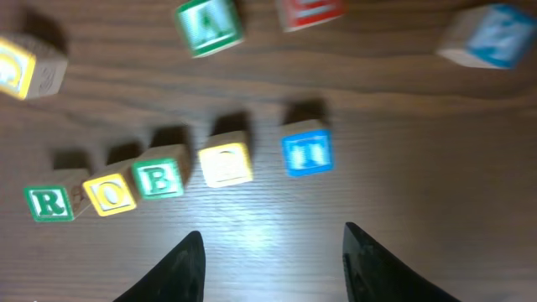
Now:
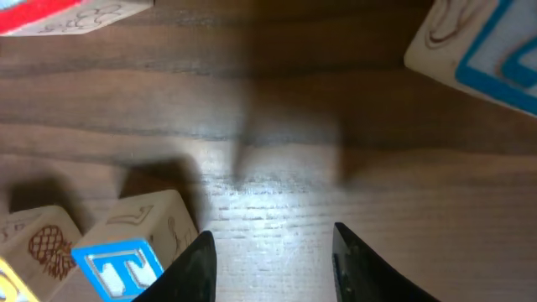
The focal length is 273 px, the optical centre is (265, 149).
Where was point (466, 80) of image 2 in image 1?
[472, 52]
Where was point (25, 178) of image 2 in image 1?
[229, 113]
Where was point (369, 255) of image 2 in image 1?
on the gripper
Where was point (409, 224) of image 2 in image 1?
[439, 141]
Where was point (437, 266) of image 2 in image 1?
[453, 169]
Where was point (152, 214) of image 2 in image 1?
[317, 125]
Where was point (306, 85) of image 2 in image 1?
[393, 62]
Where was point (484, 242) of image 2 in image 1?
[477, 152]
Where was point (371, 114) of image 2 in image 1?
[422, 77]
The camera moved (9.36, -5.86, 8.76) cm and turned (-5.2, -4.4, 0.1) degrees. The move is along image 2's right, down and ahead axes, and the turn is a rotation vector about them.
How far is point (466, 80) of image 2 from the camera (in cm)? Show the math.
In image 1: (472, 52)
Lens distortion: small
Corrected for the turn = (472, 52) rotated by (5.2, 4.4, -0.1) degrees = (516, 15)
Parallax in y = 15 - 80 = -65 px
Pixels from centre = 15 - 149 = -134 px
Depth = (focal length * move down - pixels from centre * move ahead) / parallax = (273 * (-5.86) - (-134) * 8.76) / (-65) = (-1599.78 - (-1173.84)) / (-65) = -425.94 / (-65) = 6.6 cm
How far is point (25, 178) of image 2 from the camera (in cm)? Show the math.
In image 1: (229, 113)
Lens distortion: small
Corrected for the turn = (229, 113) rotated by (5.2, 4.4, -0.1) degrees = (250, 88)
Parallax in x = 250 - 25 = 225 px
Pixels from centre = 250 - 265 = -15 px
Depth = (focal length * move right - pixels from centre * move ahead) / parallax = (273 * 9.36 - (-15) * 8.76) / 225 = (2555.28 - (-131.4)) / 225 = 2686.68 / 225 = 11.9 cm
